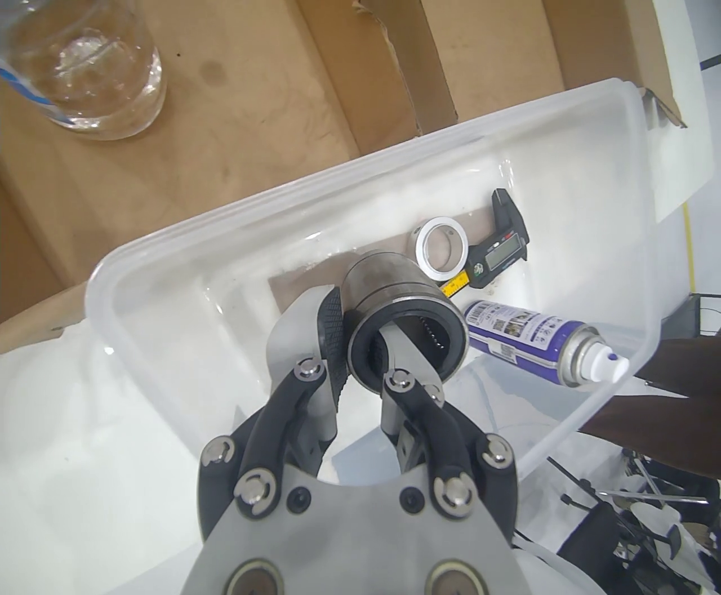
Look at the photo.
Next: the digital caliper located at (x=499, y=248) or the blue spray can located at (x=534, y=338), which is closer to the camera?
the blue spray can

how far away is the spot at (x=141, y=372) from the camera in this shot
approximately 85 mm

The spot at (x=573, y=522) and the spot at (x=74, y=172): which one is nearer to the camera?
the spot at (x=74, y=172)

